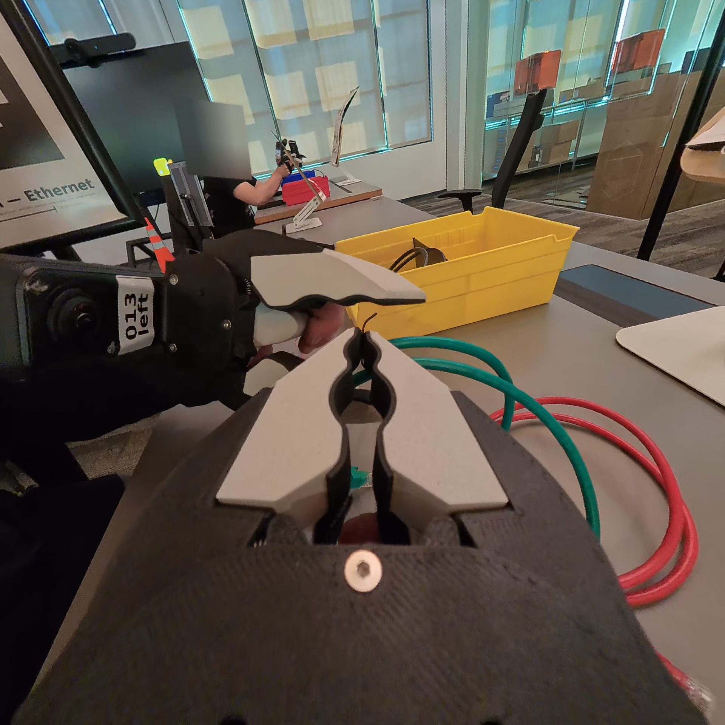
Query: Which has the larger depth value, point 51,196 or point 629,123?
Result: My answer is point 629,123.
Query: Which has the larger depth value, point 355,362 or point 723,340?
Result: My answer is point 723,340.
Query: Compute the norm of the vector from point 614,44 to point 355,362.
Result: My estimate is 6.73 m.
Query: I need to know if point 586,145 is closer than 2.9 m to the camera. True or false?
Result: False.
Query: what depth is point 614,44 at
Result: Roughly 4.08 m.
